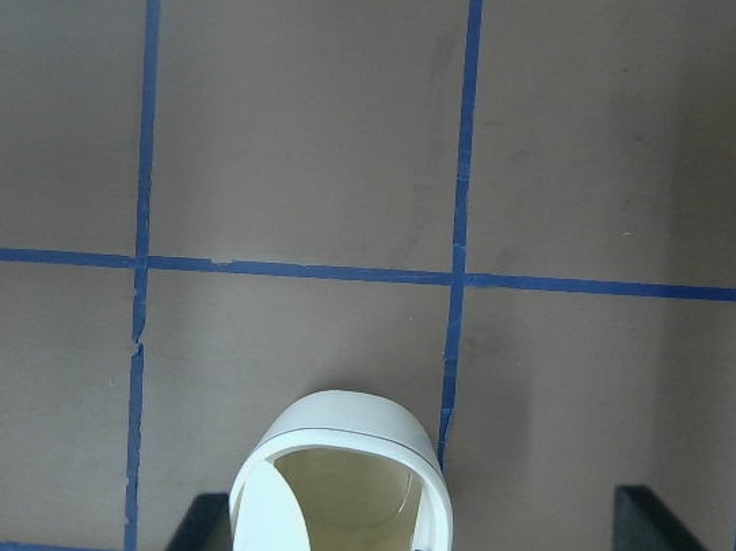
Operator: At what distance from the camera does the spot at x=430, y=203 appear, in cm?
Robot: 47.3 cm from the camera.
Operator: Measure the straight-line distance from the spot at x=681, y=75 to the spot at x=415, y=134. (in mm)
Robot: That's roughly 201 mm.
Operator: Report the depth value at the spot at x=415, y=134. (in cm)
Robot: 46.9 cm from the camera.
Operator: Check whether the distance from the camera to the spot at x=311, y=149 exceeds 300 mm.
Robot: Yes.
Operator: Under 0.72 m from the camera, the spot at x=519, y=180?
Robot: Yes.
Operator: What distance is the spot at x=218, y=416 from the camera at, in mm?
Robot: Approximately 492 mm.
